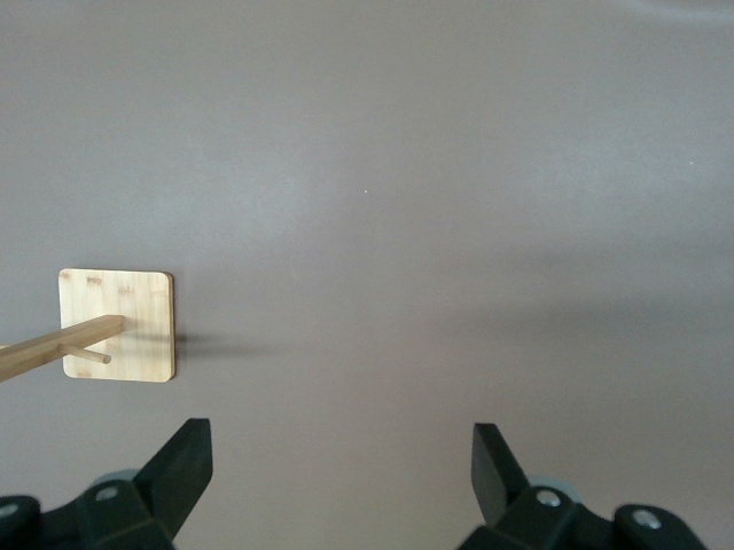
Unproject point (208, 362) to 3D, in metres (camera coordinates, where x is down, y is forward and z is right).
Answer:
(0.120, 0.644, -0.236)

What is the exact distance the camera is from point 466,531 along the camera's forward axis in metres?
0.66

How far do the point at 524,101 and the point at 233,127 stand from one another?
0.39 m

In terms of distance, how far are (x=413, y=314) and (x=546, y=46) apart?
0.40 m

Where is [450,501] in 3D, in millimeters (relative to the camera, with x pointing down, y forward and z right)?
(329, 657, 118)

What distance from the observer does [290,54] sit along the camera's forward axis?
588 mm

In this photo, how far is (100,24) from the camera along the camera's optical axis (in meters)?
0.59

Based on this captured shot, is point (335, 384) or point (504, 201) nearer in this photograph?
point (504, 201)

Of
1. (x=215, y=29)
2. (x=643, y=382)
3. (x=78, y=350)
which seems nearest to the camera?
(x=78, y=350)

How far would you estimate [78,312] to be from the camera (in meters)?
0.63

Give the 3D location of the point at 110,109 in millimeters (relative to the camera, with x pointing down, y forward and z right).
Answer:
(-234, 605, -357)

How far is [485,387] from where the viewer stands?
634 millimetres

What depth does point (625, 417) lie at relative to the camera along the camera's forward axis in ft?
2.08

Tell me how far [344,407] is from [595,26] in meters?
0.61

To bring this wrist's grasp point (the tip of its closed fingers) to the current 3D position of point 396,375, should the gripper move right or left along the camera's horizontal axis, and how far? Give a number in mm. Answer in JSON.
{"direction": "right", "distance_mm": 47}

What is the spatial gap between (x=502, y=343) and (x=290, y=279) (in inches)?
12.28

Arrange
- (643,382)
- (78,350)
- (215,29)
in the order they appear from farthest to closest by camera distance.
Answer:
1. (643,382)
2. (215,29)
3. (78,350)

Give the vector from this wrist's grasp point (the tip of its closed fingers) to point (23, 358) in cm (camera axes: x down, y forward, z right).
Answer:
(1.6, 27.6, -33.7)

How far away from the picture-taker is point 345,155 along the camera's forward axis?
60.2 cm

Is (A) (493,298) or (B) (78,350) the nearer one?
(B) (78,350)

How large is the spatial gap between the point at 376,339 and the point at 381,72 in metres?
0.36

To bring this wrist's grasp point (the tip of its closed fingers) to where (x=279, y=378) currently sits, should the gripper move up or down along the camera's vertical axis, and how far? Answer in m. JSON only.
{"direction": "down", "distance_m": 0.081}

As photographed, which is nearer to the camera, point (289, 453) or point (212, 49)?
point (212, 49)

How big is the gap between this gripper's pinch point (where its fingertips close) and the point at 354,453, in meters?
0.53

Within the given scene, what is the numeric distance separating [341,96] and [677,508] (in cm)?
76.0

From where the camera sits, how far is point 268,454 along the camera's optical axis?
2.158 feet

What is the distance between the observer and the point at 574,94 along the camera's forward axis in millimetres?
583
